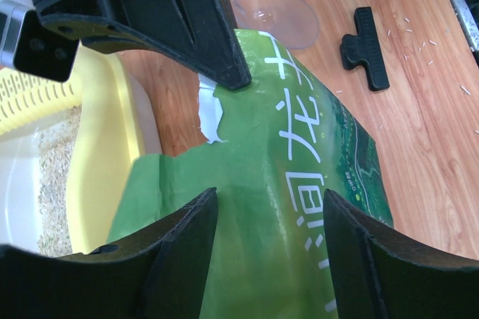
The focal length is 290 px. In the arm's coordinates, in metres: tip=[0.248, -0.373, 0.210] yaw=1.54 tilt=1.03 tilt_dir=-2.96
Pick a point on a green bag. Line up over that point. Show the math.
Green bag: pixel (297, 151)
Spot straight below the gripper: (270, 195)
Offset right in the image ≈ 0.011 m
Offset up in the image ≈ 0.025 m
Image right, in the arm's axes = (cos(yaw), sin(yaw)) = (cos(1.54), sin(1.54)) = (0.031, 1.000)
Image up, in the arm's axes = (-sin(yaw), cos(yaw)) = (-1.000, 0.031)
Move = offset right · image right + offset up · image up = 0.011 · (0.031, 1.000) + 0.025 · (-1.000, 0.031) = (-0.025, 0.012) m
New position = tip + move = (0.248, -0.373) + (-0.025, 0.012) = (0.223, -0.361) m
Distance to move = √((-0.025)² + 0.012²) = 0.028 m
Lined up before the move (within 0.02 m)? 0.028 ≥ 0.02, so no
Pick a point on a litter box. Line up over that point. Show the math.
Litter box: pixel (31, 100)
Spot straight below the gripper: (270, 195)
Offset right in the image ≈ -0.341 m
Offset up in the image ≈ 0.112 m
Image right, in the arm's axes = (cos(yaw), sin(yaw)) = (cos(1.54), sin(1.54)) = (0.031, 1.000)
Image up, in the arm's axes = (-sin(yaw), cos(yaw)) = (-1.000, 0.031)
Move = offset right · image right + offset up · image up = -0.341 · (0.031, 1.000) + 0.112 · (-1.000, 0.031) = (-0.123, -0.338) m
New position = tip + move = (0.248, -0.373) + (-0.123, -0.338) = (0.125, -0.711) m
Distance to move = √((-0.123)² + (-0.338)²) = 0.360 m
Lined up before the move (within 0.02 m)? 0.360 ≥ 0.02, so no
